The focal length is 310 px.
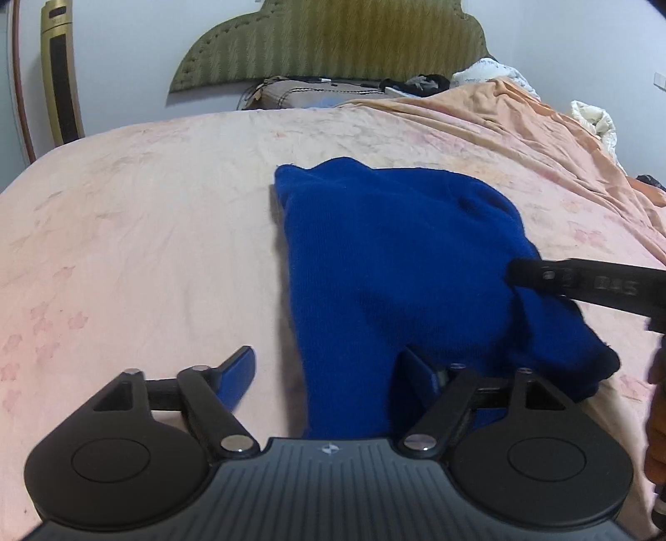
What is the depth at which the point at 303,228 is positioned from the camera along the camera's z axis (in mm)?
199

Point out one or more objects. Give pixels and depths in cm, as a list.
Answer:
- headboard (333,37): 111.3 cm
- blue garment (396,266): 17.6 cm
- bed (145,249): 22.3 cm

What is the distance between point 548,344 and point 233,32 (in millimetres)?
1417

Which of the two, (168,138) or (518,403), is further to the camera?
(168,138)

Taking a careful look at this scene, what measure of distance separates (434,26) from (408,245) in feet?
5.775

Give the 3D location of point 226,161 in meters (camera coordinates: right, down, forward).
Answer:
(-0.126, -0.144, 0.354)

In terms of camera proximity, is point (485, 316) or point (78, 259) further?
point (78, 259)

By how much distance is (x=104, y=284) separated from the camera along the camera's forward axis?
190 millimetres

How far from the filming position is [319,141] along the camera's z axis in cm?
42.6

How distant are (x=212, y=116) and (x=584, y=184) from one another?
0.723 meters

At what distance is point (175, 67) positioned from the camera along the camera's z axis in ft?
3.153

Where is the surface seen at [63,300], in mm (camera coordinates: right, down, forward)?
(-202, 18, 173)

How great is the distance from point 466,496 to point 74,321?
236 mm

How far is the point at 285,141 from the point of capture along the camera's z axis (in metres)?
0.415

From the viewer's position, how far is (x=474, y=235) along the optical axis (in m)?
0.209

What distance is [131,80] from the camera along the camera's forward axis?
90.7 centimetres

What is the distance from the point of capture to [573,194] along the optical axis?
38.0cm

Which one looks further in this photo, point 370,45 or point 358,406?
point 370,45
